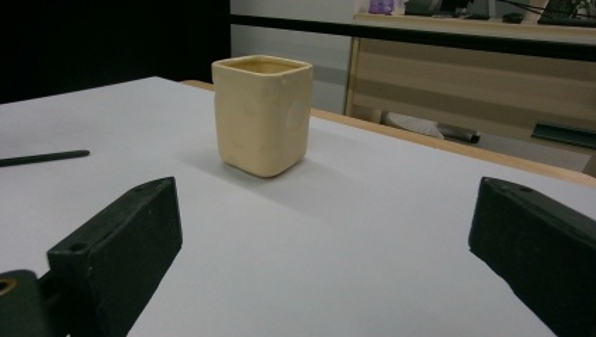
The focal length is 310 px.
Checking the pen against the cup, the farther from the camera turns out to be the pen.
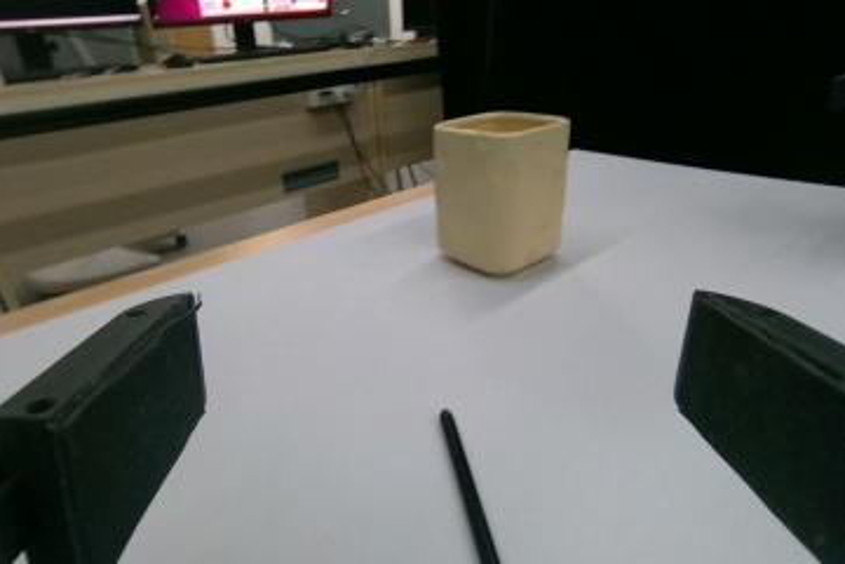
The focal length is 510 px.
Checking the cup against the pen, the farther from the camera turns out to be the cup.
